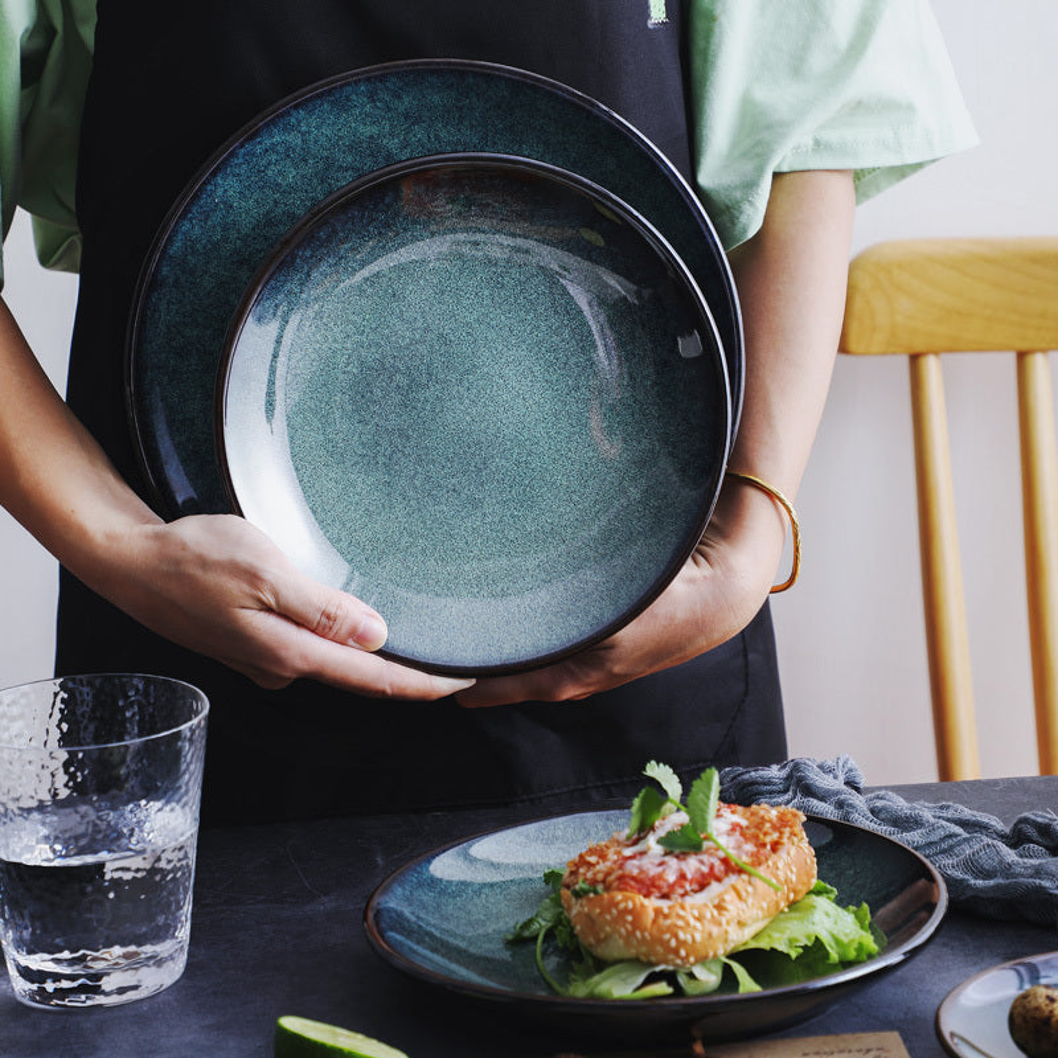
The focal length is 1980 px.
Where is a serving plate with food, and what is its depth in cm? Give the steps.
Position in the image: (663, 914)
Edges: (365, 922), (944, 906)
Size in pixels = √((944 − 365)² + (922 − 906)²) = 579 px
Real size ≈ 20.7 cm
Depth = focal length × real size ÷ size in pixels = 1980 × 20.7 ÷ 579 = 70.8 cm
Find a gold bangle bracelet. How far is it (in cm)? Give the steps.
Position in the image: (788, 515)
Edges: (751, 474), (796, 582)
Size in pixels = √((796 − 751)² + (582 − 474)²) = 117 px
Real size ≈ 5.5 cm
Depth = focal length × real size ÷ size in pixels = 1980 × 5.5 ÷ 117 = 93.1 cm
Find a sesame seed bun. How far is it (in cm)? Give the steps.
Position in the image: (692, 909)
Edges: (573, 925), (813, 858)
Size in pixels = √((813 − 573)² + (925 − 858)²) = 249 px
Real size ≈ 8.7 cm
Depth = focal length × real size ÷ size in pixels = 1980 × 8.7 ÷ 249 = 69.2 cm
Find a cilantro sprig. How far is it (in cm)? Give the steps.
Position in the image: (693, 810)
Edges: (643, 773), (779, 886)
Size in pixels = √((779 − 643)² + (886 − 773)²) = 177 px
Real size ≈ 6.4 cm
Depth = focal length × real size ÷ size in pixels = 1980 × 6.4 ÷ 177 = 71.6 cm
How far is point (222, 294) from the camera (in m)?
0.843
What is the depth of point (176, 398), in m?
0.844
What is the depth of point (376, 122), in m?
0.839
